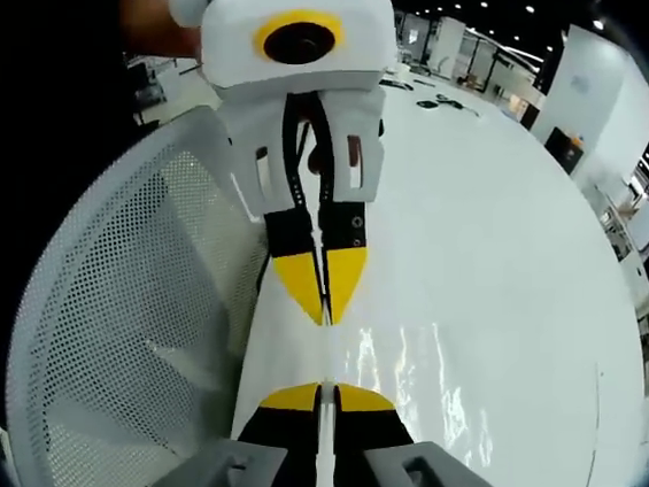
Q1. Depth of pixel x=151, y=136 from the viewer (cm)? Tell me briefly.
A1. Relative to the camera, pixel x=151, y=136 sits at a depth of 15.6 cm.

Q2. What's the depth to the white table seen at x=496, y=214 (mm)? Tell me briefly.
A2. The depth of the white table seen at x=496, y=214 is 362 mm.

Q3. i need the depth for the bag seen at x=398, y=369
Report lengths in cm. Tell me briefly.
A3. Along the camera's viewing axis, the bag seen at x=398, y=369 is 19.6 cm out.

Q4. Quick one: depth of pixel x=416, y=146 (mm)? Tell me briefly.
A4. In this image, the depth of pixel x=416, y=146 is roughly 459 mm.

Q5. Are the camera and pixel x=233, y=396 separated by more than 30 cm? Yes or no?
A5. no

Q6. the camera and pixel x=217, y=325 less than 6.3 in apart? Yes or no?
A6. no

